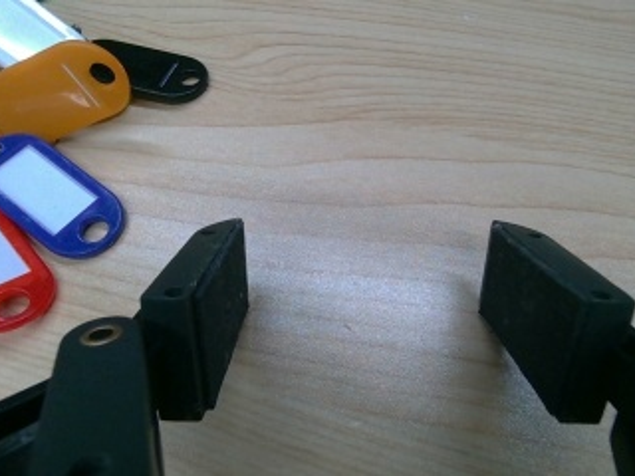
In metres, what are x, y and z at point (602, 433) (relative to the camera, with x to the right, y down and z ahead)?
(0.064, 0.044, 0.094)

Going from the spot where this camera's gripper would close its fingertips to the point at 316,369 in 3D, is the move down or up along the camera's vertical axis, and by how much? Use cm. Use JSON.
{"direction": "down", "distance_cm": 2.5}

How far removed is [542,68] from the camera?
148 mm

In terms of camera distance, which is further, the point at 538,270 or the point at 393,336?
the point at 393,336

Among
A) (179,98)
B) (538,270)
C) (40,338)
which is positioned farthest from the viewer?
(179,98)

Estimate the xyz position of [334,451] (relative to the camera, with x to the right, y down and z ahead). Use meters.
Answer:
(0.004, 0.047, 0.094)

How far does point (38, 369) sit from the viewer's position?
4.00 inches

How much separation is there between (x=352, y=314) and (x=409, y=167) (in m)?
0.05

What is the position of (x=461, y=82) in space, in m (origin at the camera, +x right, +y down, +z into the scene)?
(0.049, -0.053, 0.145)

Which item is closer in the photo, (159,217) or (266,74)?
(159,217)

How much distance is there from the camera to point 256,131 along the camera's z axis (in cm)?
13.6

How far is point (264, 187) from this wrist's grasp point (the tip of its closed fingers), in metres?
0.04

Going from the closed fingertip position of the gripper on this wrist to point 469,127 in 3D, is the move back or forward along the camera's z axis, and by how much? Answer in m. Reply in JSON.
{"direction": "forward", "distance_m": 0.024}

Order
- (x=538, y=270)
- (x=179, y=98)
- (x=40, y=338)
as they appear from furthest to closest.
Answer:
(x=179, y=98) → (x=40, y=338) → (x=538, y=270)

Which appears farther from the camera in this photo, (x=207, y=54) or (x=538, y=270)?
(x=207, y=54)

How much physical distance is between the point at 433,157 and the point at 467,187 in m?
0.01

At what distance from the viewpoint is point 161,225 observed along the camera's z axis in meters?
0.12

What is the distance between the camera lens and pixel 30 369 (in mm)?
102

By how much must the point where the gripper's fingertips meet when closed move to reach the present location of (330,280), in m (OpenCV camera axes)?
(-0.009, 0.005, 0.000)

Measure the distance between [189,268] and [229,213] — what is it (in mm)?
50

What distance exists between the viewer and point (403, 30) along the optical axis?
15.8 centimetres

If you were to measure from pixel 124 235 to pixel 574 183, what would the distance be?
131 millimetres

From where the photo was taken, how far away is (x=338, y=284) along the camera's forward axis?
4.40 inches

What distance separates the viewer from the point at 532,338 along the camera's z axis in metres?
0.08

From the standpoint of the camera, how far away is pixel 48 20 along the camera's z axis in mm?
124

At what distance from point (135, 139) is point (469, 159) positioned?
0.10 meters

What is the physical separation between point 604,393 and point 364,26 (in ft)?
0.47
